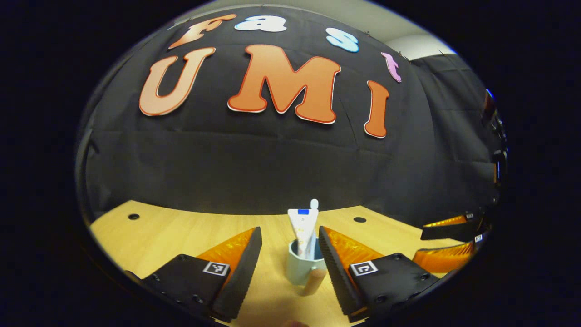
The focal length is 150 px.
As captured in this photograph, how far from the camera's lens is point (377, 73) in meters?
0.467

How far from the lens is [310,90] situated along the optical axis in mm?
420

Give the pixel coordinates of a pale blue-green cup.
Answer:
(299, 268)

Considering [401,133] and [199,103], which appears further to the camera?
[401,133]

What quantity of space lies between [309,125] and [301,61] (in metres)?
0.264

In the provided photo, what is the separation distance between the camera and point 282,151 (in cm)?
44.5

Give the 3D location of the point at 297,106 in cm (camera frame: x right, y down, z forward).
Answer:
(2.4, -20.7, 42.1)

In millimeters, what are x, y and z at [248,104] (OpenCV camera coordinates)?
(-121, -201, 378)

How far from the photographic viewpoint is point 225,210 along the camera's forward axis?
43.8cm

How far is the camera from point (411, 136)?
0.622m

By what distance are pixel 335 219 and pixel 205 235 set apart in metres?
0.424

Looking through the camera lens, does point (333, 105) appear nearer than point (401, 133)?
Yes

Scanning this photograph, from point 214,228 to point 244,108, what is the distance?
16.34 inches

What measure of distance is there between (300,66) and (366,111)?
321 millimetres

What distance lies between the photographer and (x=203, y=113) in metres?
0.343

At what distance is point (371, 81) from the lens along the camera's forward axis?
0.467 m

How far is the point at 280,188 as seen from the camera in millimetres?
473

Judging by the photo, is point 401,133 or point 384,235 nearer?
point 384,235

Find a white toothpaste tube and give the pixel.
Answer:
(303,229)

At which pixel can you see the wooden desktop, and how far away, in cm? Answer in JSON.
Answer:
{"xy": [182, 231], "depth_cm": 28.5}

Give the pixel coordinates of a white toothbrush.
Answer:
[314,204]
